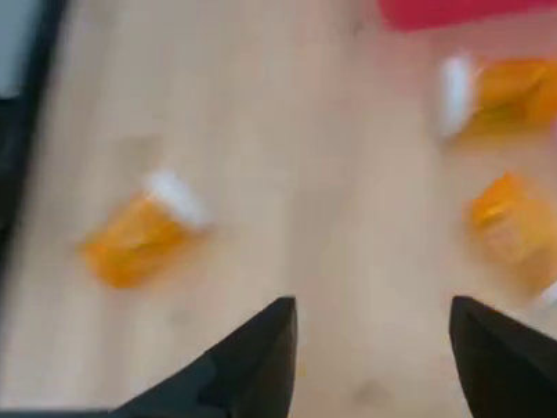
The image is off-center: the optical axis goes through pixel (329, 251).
Relative to the gripper's fingertips, what are the x, y and z of the orange medicine bottle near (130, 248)? Camera axes x right, y down, z forward; units millimeters.
(-123, -19, 144)

